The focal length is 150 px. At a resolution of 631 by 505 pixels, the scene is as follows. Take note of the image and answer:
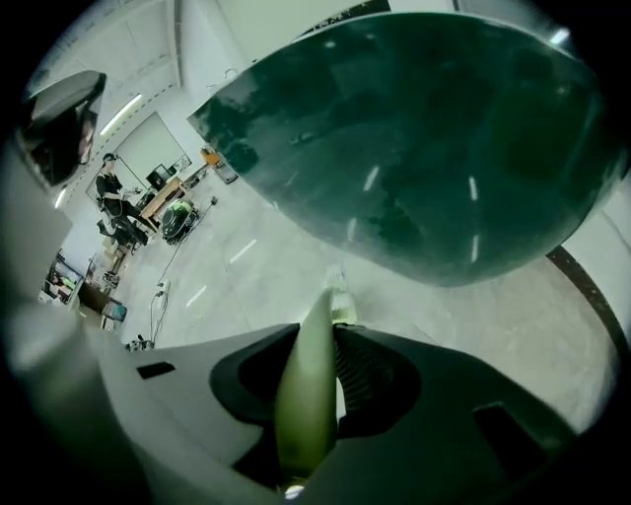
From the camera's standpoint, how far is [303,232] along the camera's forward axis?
665 mm

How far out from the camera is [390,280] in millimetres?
433

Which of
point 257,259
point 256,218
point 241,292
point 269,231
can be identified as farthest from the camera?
point 256,218

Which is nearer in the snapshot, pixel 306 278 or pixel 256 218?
pixel 306 278

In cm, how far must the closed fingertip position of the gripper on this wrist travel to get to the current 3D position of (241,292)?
57.1

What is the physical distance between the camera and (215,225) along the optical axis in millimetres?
1007

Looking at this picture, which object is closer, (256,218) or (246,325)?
(246,325)

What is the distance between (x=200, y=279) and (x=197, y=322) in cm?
25.2

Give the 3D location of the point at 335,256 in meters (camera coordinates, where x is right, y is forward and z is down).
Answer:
(0.069, 0.541, 0.024)

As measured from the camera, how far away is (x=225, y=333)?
47.5 centimetres

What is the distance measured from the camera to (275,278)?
1.841 ft

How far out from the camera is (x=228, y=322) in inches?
19.79

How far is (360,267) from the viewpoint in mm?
488

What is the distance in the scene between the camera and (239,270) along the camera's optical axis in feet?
2.128

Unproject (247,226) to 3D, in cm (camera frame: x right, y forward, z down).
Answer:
(-41.4, 84.1, -14.4)

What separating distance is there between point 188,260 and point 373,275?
1.160 metres

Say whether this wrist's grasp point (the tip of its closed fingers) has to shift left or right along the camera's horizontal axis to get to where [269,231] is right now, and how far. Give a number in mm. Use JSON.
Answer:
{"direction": "left", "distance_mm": 236}

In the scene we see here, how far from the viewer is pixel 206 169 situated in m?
3.155

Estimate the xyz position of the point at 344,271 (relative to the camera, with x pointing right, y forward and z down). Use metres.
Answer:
(0.095, 0.498, 0.073)

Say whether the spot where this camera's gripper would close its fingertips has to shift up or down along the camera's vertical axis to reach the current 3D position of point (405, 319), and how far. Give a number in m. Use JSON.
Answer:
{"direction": "down", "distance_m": 0.139}

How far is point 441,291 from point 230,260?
2.941 feet

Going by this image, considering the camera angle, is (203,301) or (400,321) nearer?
(400,321)

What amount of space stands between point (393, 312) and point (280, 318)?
0.353 m

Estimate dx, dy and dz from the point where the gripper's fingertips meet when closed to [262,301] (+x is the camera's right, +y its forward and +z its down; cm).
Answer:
(-19.3, 41.2, 13.7)

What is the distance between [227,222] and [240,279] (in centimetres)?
56.8

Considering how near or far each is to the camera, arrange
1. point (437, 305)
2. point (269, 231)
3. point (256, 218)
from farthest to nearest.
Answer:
point (256, 218)
point (269, 231)
point (437, 305)

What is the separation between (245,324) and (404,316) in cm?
52.5
